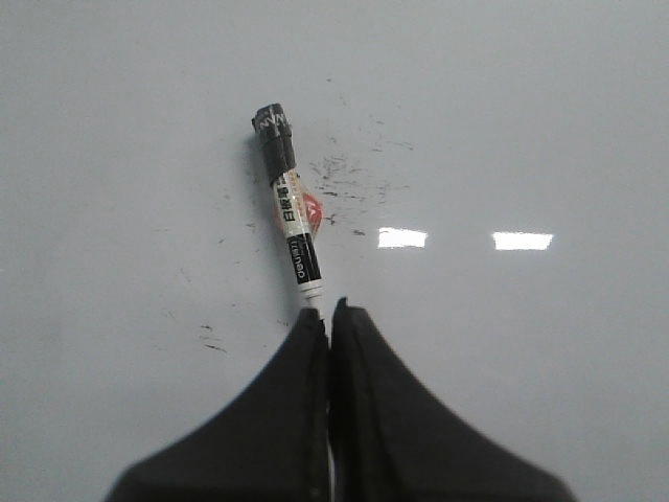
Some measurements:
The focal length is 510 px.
Prompt: How far is the black-and-white marker from me, looking through this camera, in cm? Just the number.
Response: 29.8

Prompt: which one closer to camera, the spot at [521, 338] or the spot at [387, 384]?
Response: spot at [387, 384]

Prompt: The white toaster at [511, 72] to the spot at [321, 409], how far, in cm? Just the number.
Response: no white toaster visible

